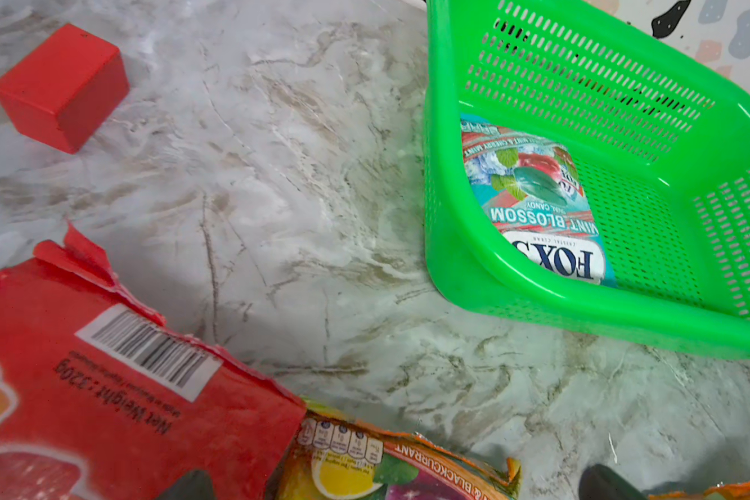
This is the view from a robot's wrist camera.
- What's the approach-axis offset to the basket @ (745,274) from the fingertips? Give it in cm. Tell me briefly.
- About 23.9 cm along the axis.
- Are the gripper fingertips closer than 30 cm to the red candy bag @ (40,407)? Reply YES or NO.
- YES
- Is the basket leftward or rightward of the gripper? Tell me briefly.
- Right for the basket.
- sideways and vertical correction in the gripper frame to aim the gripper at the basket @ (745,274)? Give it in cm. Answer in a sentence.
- It's 31.3 cm right and 6.6 cm down in the gripper's frame.
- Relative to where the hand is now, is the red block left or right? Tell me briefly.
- left
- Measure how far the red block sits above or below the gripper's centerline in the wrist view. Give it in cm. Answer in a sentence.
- That's 7.7 cm up, gripper frame.
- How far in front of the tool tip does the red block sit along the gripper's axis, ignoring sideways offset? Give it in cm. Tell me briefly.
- About 14.4 cm.
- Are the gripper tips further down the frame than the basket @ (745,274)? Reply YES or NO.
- YES.
